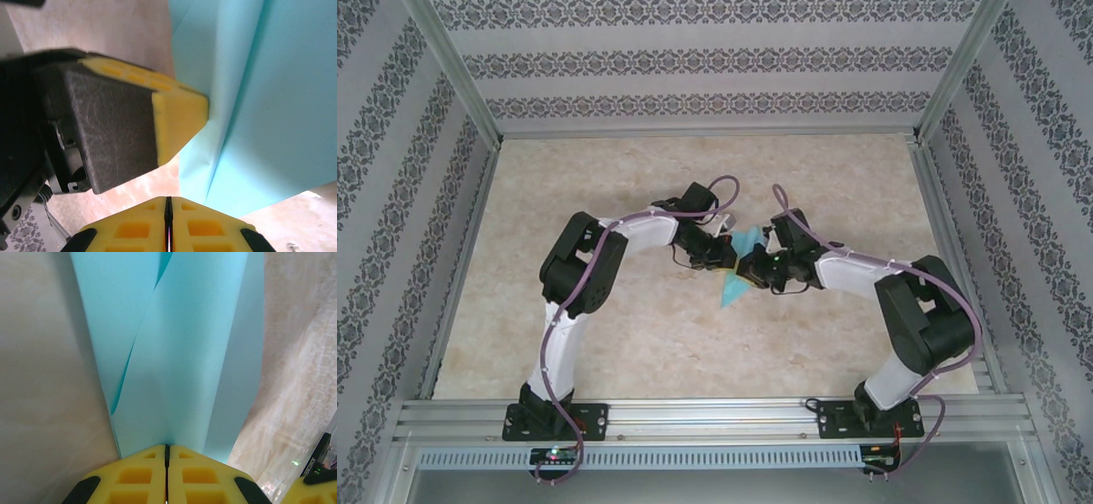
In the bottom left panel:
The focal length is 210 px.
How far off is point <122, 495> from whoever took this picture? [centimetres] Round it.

6

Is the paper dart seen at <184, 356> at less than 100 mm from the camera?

yes

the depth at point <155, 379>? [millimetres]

78

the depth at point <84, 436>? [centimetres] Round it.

7

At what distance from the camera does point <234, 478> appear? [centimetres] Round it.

6

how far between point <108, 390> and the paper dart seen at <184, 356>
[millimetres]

33

